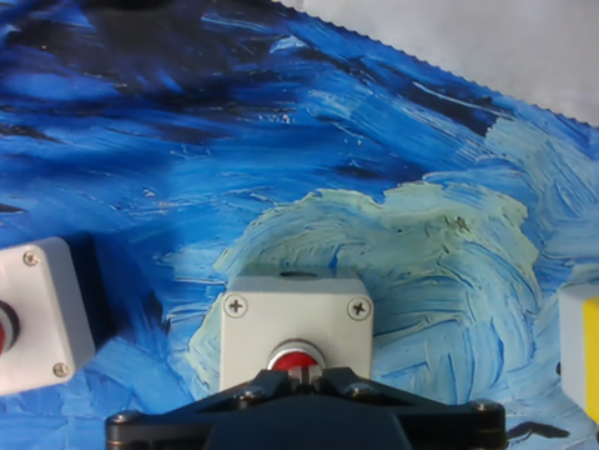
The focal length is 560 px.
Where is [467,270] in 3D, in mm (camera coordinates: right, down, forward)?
(105, 29, 351)

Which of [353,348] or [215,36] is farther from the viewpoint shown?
[215,36]

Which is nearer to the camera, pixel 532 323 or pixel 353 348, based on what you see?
pixel 353 348

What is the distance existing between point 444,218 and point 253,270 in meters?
0.123

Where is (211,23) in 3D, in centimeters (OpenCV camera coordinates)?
(-5.2, -12.0, 33.8)

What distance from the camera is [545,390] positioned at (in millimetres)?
357

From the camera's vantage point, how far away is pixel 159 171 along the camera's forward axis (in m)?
0.345

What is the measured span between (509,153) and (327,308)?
0.526 ft

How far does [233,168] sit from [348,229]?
0.263 ft

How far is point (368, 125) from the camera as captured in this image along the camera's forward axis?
34.2 cm

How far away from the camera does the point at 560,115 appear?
343 millimetres

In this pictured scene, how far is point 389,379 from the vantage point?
359 mm

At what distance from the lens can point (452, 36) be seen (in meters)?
0.334

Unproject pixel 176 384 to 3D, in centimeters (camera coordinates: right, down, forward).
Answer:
(-7.7, 10.0, 36.0)

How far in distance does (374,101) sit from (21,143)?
0.698 feet

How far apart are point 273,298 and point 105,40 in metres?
0.190

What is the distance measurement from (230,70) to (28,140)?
0.418 feet

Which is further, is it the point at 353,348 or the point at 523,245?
the point at 523,245

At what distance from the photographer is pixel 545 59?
336 millimetres

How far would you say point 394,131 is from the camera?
0.343m

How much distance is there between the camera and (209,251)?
351 mm
